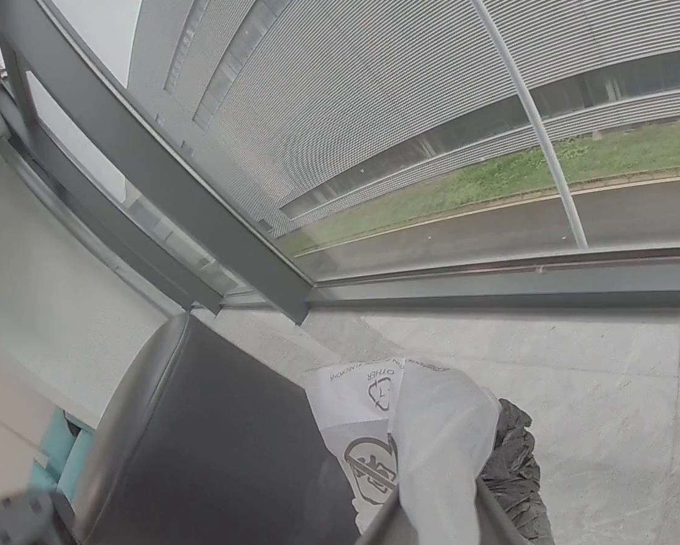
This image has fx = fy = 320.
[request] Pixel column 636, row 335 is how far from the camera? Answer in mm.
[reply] 326
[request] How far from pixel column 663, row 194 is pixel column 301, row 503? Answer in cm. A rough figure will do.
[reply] 61
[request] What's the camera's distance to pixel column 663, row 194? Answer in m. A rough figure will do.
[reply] 0.28
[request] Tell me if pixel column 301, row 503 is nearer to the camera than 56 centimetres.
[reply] yes
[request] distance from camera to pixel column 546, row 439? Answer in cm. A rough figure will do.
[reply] 35
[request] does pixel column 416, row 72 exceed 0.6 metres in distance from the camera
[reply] no
